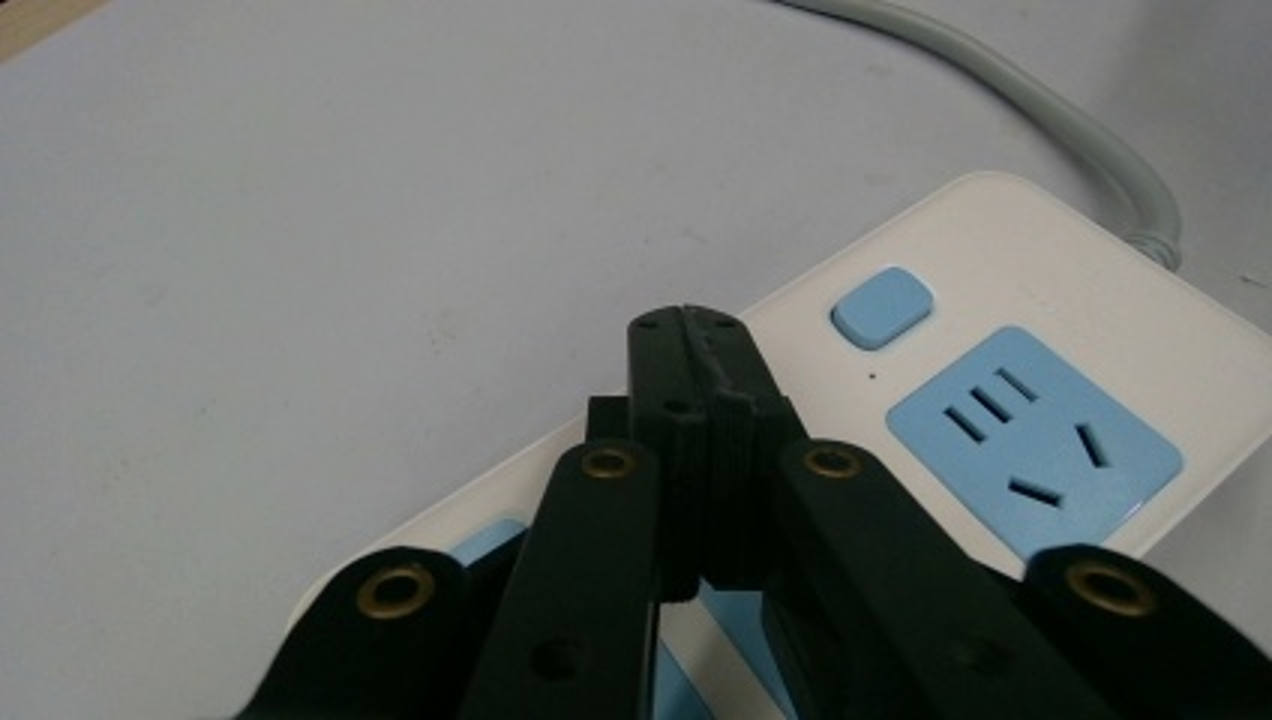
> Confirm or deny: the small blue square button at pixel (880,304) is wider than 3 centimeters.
No.
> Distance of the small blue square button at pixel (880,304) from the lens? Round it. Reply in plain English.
Looking through the camera, the small blue square button at pixel (880,304) is about 0.11 meters away.
